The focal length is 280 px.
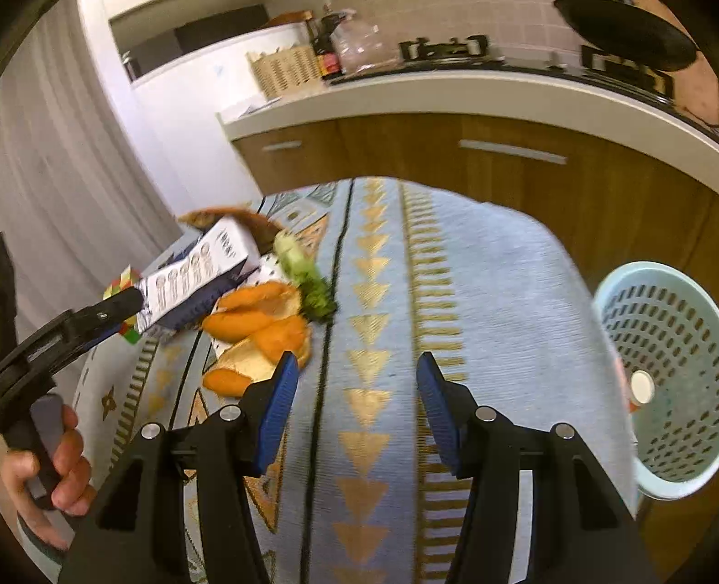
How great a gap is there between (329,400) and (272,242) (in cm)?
14.5

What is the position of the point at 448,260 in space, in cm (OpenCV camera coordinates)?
(6.9, -2.4, 20.8)

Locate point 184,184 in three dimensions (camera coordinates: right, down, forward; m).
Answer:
(-0.453, -0.278, 0.586)

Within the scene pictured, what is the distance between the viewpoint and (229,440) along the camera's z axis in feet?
0.212

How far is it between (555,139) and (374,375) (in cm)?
32.6

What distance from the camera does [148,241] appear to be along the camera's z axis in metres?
0.807

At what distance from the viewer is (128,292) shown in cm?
14.4

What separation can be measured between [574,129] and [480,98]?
11.7cm

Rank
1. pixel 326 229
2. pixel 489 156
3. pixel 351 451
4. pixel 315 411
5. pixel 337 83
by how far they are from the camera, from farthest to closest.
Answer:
pixel 337 83, pixel 489 156, pixel 326 229, pixel 315 411, pixel 351 451

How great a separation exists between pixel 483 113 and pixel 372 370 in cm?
31.5

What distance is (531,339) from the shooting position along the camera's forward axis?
0.151m

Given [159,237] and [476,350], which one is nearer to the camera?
[476,350]

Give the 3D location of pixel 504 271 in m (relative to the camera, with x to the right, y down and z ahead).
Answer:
(0.107, -0.015, 0.188)

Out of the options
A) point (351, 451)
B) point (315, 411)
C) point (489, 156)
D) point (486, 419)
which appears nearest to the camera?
point (486, 419)

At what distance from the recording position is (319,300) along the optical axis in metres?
0.193

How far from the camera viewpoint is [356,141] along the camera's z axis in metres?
0.438

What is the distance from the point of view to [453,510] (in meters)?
0.104

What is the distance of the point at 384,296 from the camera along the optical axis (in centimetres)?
20.1

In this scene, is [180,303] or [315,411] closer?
[315,411]

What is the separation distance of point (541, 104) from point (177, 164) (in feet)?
2.472

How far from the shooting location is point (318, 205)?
315 mm

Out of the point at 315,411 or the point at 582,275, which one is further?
the point at 582,275

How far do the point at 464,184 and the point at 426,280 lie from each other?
255mm
